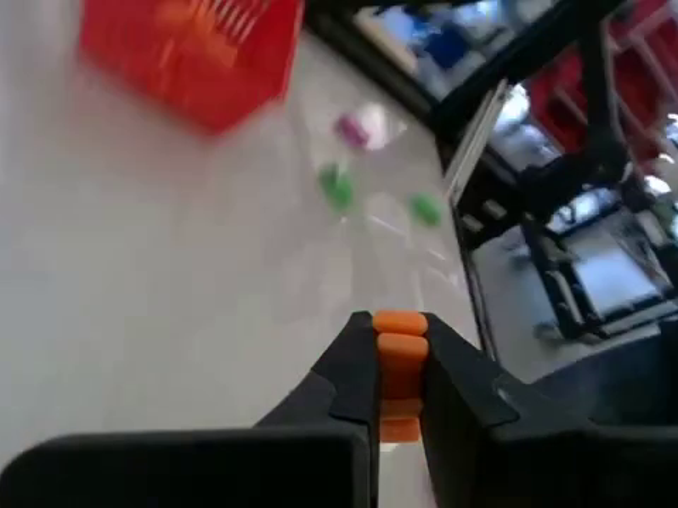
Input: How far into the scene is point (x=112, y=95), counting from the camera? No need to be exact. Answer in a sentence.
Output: In this image, the depth of point (x=112, y=95) is roughly 10 in.
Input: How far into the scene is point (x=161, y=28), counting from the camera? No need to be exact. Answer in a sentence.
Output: In this image, the depth of point (x=161, y=28) is roughly 10 in.
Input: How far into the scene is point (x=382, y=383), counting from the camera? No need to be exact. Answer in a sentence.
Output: In this image, the depth of point (x=382, y=383) is roughly 3 in.
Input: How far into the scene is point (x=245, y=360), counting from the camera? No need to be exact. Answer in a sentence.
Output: In this image, the depth of point (x=245, y=360) is roughly 10 in.
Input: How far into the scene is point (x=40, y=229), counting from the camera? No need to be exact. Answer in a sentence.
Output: In this image, the depth of point (x=40, y=229) is roughly 8 in.
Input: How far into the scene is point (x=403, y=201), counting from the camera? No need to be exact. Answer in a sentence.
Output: In this image, the depth of point (x=403, y=201) is roughly 18 in.
